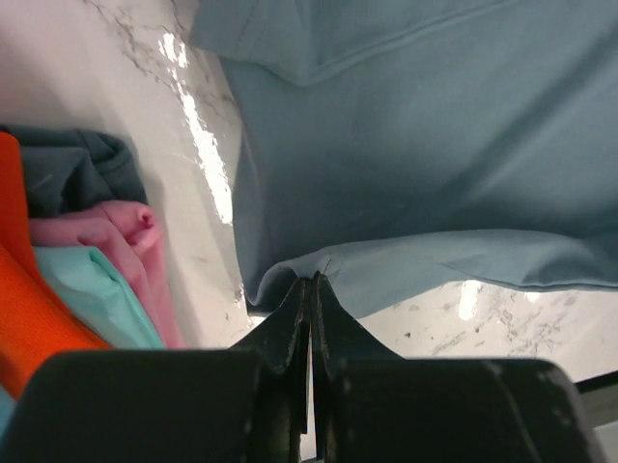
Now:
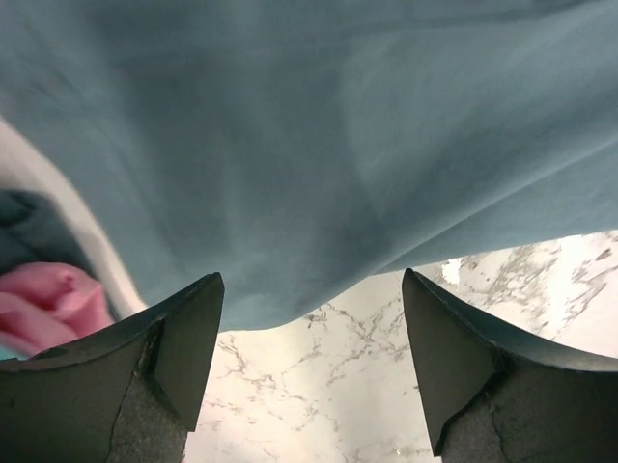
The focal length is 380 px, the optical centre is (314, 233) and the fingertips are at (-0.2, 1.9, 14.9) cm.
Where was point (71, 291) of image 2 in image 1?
[149, 228]
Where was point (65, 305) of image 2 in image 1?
[142, 241]
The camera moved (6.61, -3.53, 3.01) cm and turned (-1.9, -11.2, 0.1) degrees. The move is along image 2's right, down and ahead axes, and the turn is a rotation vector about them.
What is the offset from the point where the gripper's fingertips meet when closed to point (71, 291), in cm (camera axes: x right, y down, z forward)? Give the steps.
In image 1: (149, 228)
Lens distortion: small
With the camera's turn undone = (149, 228) rotated by (1.9, 11.2, -0.1) degrees = (231, 216)
Parallax in x = 231 - 71 = 160 px
Pixels from centre = 231 - 314 = -83 px
Depth = (focal length * move right - pixels from centre * move ahead) / parallax = (380 * 6.61 - (-83) * 3.01) / 160 = (2511.8 - (-249.83)) / 160 = 2761.63 / 160 = 17.3 cm
Right of the camera = (x - centre x) * depth / focal length = (71 - 314) * 17.3 / 380 = -11.1 cm
Down from the camera = (y - centre y) * depth / focal length = (291 - 233) * 17.3 / 380 = 2.6 cm
Offset = (right, down, depth) - fingertips = (-11.1, 2.6, 17.3) - (-0.2, 1.9, 14.9) = (-10.9, 0.7, 2.4) cm
Between the fingers? no
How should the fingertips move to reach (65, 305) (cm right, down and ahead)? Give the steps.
In image 1: (142, 241)
Lens distortion: small
With the camera's turn undone = (142, 241) rotated by (1.9, 11.2, -0.1) degrees = (225, 228)
Parallax in x = 225 - 65 = 160 px
Pixels from centre = 225 - 314 = -89 px
Depth = (focal length * move right - pixels from centre * move ahead) / parallax = (380 * 6.61 - (-89) * 3.01) / 160 = (2511.8 - (-267.89)) / 160 = 2779.69 / 160 = 17.4 cm
Right of the camera: about -11.6 cm
Down from the camera: about 3.3 cm
Offset = (right, down, depth) - fingertips = (-11.6, 3.3, 17.4) - (-0.2, 1.9, 14.9) = (-11.4, 1.4, 2.5) cm
Between the fingers? no
